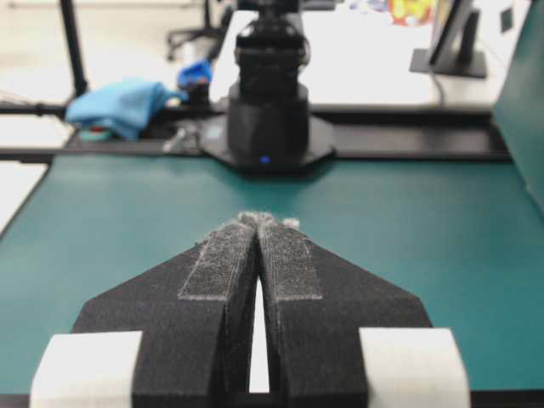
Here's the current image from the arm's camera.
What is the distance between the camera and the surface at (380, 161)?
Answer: 81.0 centimetres
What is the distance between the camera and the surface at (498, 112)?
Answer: 81.7 centimetres
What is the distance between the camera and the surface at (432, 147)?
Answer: 83.1 centimetres
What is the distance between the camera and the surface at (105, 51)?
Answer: 324.9 centimetres
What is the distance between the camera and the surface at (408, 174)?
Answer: 77.9 centimetres
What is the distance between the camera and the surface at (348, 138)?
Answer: 84.9 centimetres
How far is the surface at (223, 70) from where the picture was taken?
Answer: 113.3 centimetres
